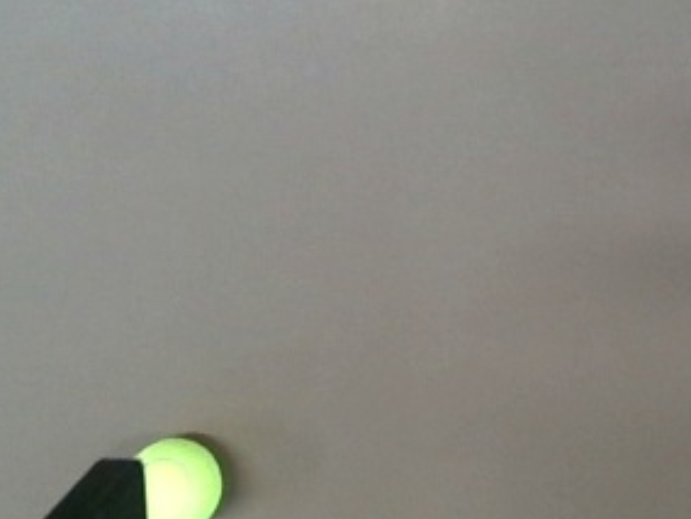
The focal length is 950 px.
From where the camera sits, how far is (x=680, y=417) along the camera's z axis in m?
0.658

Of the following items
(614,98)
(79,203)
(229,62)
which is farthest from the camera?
(79,203)

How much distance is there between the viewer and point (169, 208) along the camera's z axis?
0.686 m

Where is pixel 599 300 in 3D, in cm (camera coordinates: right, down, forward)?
(17.7, 2.9, 64.7)

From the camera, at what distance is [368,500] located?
0.719 metres

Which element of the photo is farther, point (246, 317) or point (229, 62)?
point (246, 317)

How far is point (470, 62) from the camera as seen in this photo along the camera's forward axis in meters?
0.620

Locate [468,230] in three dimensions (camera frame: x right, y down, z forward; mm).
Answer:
(86, -20, 651)

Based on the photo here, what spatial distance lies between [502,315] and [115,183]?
0.940 ft

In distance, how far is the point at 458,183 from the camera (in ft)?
2.111

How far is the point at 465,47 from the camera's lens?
61.8 cm

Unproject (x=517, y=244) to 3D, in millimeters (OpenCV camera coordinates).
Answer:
(119, -10, 647)

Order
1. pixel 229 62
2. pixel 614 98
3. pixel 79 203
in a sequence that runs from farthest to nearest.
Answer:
pixel 79 203
pixel 229 62
pixel 614 98

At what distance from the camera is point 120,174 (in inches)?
27.01

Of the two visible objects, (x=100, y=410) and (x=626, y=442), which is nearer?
(x=626, y=442)

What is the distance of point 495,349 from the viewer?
67.0cm

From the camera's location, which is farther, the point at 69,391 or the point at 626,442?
the point at 69,391

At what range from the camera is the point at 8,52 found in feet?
2.222

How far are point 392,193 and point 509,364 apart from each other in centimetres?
14.7

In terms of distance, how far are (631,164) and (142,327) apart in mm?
367

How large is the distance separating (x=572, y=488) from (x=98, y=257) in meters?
0.379

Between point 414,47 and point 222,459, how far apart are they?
0.334 metres

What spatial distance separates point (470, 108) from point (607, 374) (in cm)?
21.1
